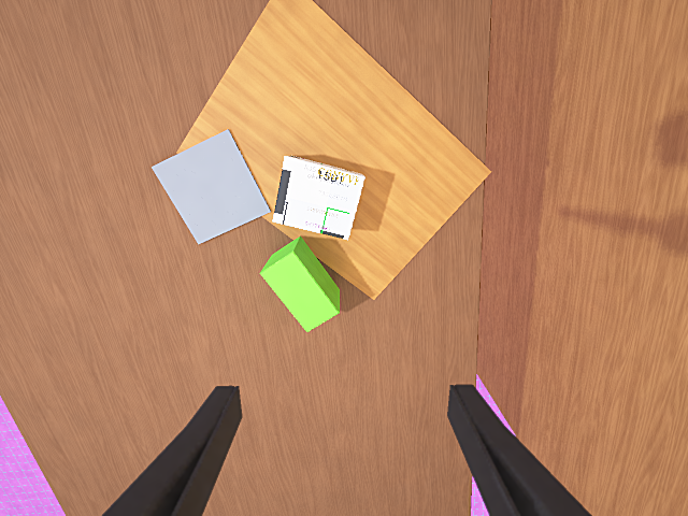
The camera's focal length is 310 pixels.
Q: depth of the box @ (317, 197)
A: 32.4 cm
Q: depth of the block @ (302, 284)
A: 34.1 cm
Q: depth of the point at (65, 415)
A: 47.9 cm
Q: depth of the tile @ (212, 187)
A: 36.9 cm
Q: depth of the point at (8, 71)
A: 33.5 cm
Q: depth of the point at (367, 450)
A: 51.0 cm
